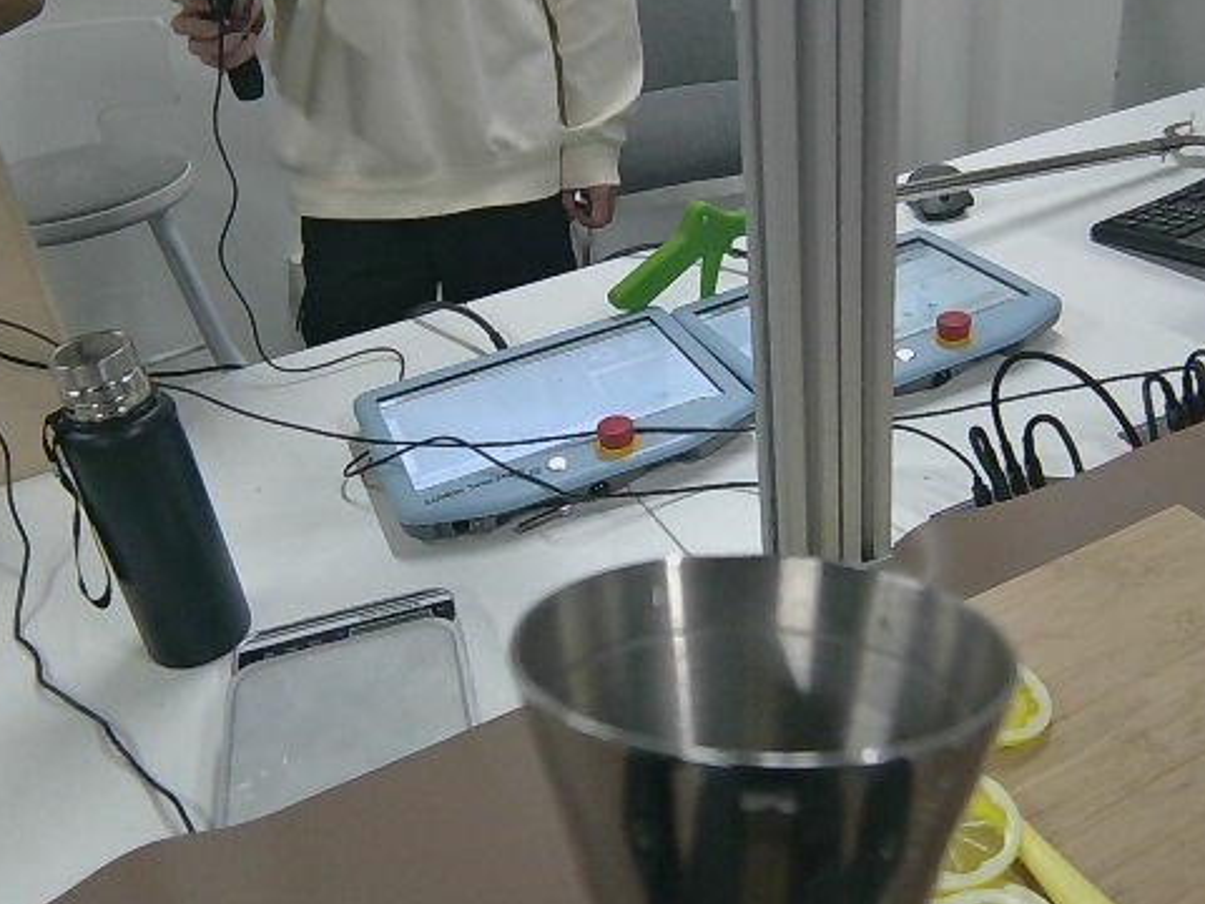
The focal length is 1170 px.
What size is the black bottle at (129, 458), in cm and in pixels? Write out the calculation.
True span ≈ 22.9 cm
Edge pixels: (76, 339), (218, 655)
Span in pixels = √((218 - 76)² + (655 - 339)²) = 346 px
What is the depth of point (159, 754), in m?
0.716
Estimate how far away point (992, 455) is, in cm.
79.0
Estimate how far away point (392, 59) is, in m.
1.319
